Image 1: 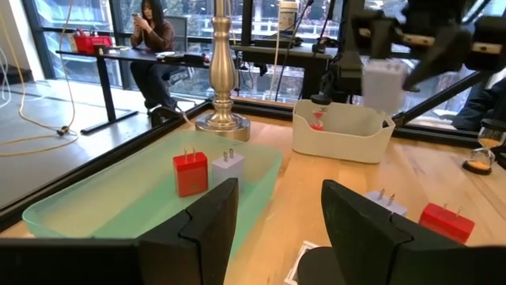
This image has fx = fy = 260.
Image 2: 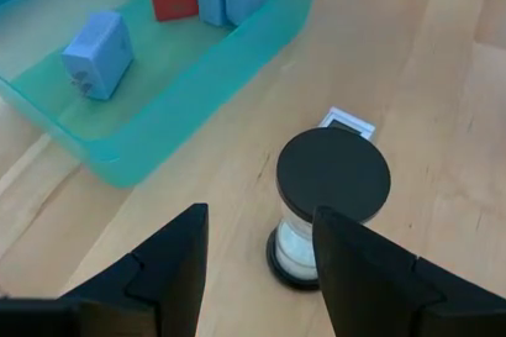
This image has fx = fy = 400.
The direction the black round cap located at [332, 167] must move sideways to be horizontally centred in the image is left.
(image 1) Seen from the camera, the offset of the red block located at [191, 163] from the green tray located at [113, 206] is 9.9 centimeters to the right, 5.6 centimeters up and 2.6 centimeters forward.
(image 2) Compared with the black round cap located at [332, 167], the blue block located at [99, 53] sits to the left in the photo.
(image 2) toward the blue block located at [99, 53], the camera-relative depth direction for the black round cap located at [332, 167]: farther
